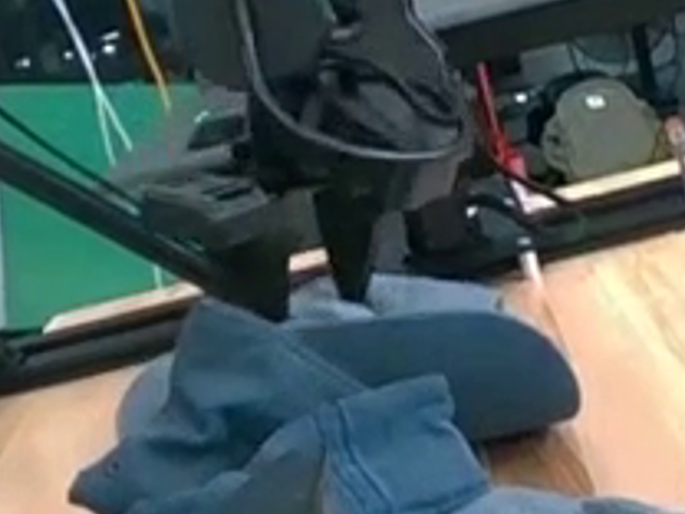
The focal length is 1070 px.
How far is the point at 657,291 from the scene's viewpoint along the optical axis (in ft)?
2.10

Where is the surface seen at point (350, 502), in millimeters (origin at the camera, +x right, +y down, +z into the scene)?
(4, 90, 387)

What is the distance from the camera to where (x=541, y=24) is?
45.78 inches

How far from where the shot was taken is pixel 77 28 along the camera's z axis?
4.04 meters

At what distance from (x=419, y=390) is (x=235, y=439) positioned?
7.5 cm

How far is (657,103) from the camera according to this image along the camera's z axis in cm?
380.1

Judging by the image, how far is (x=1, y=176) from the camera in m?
0.76

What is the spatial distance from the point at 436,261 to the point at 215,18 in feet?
1.20

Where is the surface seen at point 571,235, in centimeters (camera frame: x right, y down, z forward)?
(16.7, -1.5, 76.1)

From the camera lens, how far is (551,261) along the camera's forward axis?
74.6 centimetres

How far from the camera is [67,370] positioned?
31.57 inches

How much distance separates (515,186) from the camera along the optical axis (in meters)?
0.83

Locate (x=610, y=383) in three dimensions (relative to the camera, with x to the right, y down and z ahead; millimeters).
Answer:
(140, 66, 541)

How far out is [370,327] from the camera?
1.524 feet
